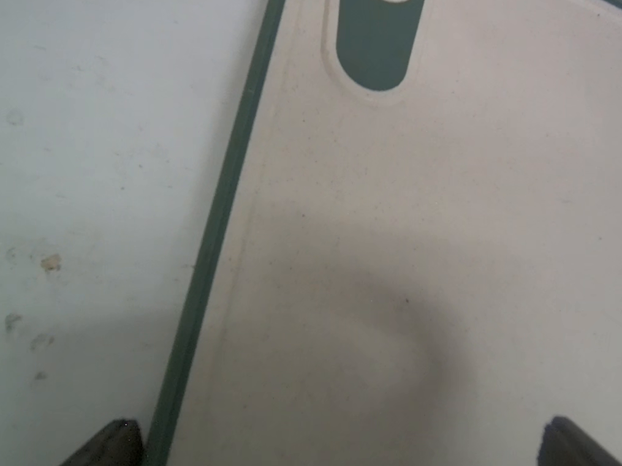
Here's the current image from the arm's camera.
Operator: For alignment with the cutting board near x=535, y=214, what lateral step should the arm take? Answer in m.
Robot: My estimate is 0.061m right.
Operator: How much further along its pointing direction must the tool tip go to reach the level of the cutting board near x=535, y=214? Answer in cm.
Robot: Around 5.4cm forward.
